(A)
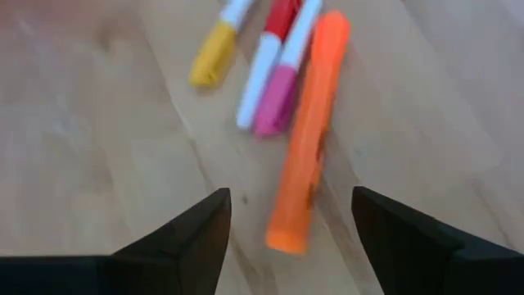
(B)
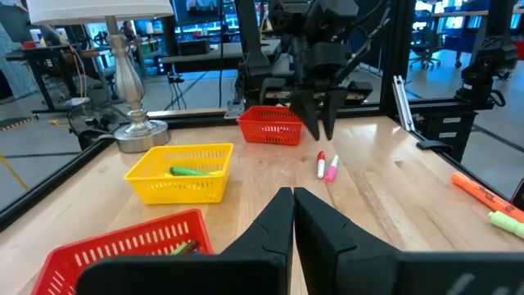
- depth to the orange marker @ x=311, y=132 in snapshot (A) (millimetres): 117
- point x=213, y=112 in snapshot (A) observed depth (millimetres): 142
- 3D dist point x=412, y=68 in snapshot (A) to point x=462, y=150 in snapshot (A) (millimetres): 47
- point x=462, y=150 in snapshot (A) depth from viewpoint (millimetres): 127
